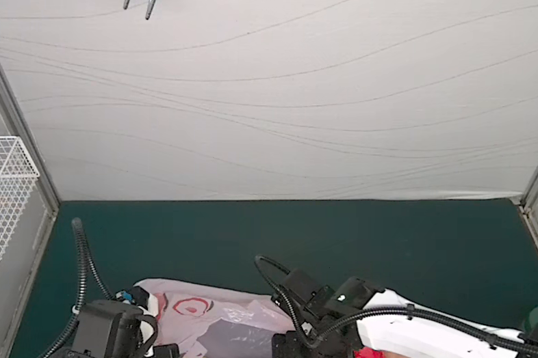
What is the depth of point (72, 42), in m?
0.962
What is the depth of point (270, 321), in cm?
83.9
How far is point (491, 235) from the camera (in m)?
1.208
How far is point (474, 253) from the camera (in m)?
1.156
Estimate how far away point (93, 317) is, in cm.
52.6
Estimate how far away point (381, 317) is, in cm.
58.3
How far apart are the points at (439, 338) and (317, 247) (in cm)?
63.8
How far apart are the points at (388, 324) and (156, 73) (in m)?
0.713
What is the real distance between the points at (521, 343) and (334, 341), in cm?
21.6
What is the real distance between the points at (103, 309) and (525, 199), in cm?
111.7
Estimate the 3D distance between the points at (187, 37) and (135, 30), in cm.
10.0
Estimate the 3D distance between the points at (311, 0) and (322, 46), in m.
0.092
